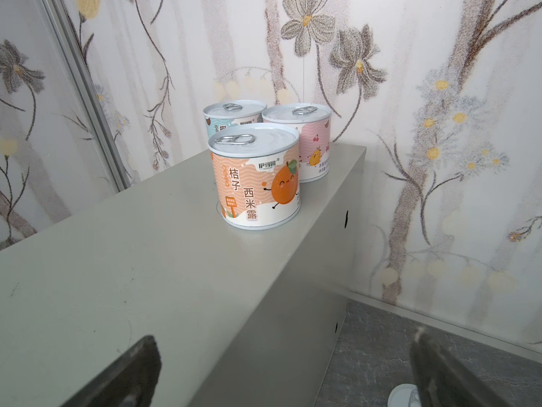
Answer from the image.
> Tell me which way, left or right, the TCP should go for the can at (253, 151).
Left.
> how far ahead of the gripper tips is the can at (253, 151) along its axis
I'd say 12.2 cm.
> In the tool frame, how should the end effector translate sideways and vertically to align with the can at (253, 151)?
Move 2.0 cm left and 3.6 cm up.
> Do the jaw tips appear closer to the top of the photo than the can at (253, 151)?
No.
